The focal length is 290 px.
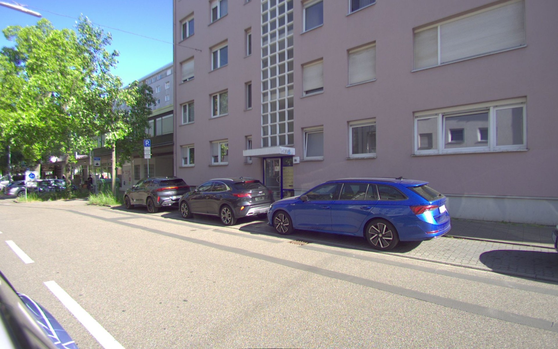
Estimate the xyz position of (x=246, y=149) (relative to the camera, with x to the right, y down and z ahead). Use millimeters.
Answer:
(-1467, -1215, 15355)

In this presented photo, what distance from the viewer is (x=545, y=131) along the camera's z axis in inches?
297

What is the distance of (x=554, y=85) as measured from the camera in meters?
7.42

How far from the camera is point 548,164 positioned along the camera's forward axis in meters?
7.49

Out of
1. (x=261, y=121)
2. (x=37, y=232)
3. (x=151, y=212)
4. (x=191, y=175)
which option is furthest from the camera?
(x=191, y=175)

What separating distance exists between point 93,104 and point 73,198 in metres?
8.96

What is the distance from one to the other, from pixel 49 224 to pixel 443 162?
13267 millimetres

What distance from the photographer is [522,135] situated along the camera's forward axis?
8.05 metres

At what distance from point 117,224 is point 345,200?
789cm

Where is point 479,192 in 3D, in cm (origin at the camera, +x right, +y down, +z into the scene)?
(598, 55, 848)

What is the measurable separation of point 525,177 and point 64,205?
75.3 ft

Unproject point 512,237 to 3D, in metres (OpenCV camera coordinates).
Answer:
(5.35, 1.39, 6.52)

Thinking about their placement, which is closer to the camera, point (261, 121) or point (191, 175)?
point (261, 121)

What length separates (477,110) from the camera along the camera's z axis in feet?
28.9

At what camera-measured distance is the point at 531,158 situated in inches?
304

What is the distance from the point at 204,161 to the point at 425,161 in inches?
488

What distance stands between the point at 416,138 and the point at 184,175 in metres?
14.3

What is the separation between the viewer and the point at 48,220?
36.3ft

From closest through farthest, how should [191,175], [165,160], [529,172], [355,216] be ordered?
[355,216] → [529,172] → [191,175] → [165,160]

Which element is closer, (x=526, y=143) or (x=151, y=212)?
(x=526, y=143)

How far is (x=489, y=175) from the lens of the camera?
27.2 feet

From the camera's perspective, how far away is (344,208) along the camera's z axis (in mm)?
6515

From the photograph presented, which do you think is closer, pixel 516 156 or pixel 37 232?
pixel 516 156
